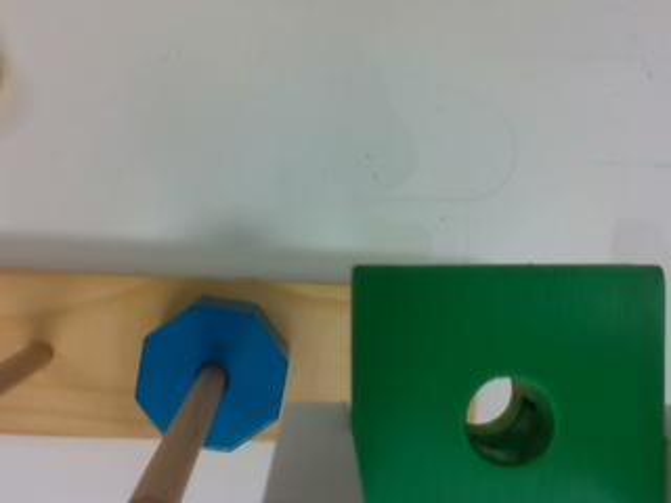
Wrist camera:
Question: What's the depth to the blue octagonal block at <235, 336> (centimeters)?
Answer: Approx. 30.7 centimeters.

